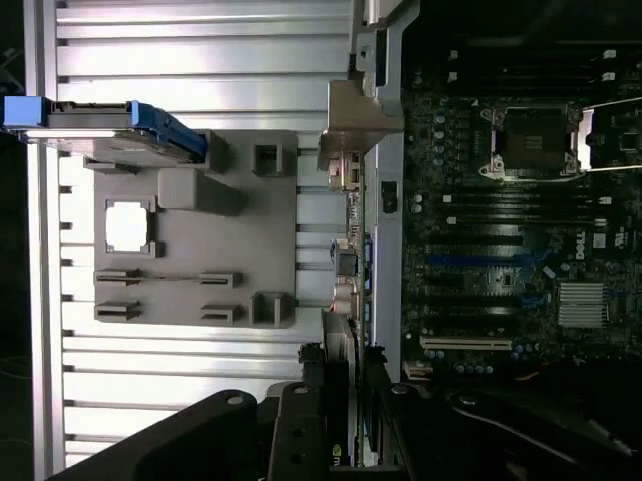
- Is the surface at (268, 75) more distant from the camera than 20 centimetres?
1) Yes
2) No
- 1) Yes
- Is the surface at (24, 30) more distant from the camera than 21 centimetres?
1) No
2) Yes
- 2) Yes
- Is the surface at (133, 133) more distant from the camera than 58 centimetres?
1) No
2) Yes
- 1) No
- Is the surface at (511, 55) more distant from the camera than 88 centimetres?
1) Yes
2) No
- 2) No
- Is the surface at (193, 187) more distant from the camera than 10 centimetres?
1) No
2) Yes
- 2) Yes
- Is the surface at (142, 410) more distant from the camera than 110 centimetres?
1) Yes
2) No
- 2) No
